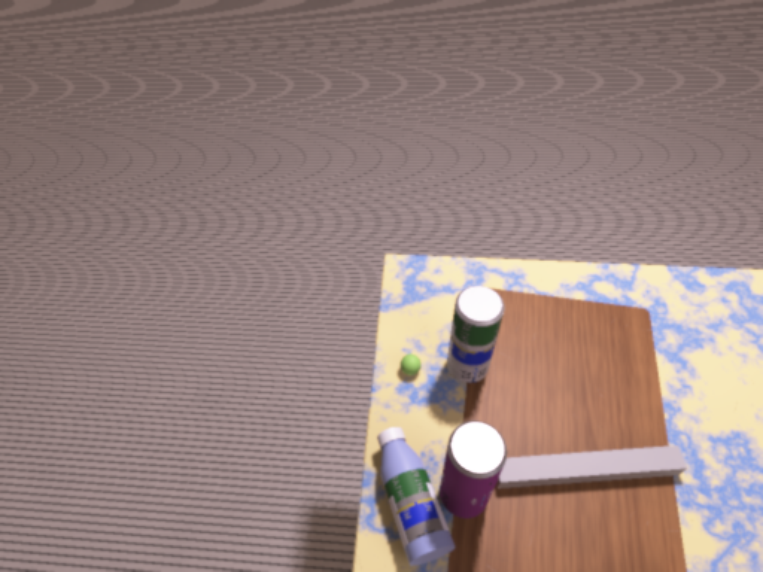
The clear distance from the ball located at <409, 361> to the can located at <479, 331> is 3.3 cm.
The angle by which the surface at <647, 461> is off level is 0°.
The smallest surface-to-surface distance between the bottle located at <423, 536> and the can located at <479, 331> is 10.2 cm.
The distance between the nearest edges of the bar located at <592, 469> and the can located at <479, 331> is 10.3 cm.
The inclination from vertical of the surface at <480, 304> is 90°.
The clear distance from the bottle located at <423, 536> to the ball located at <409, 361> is 7.9 cm.
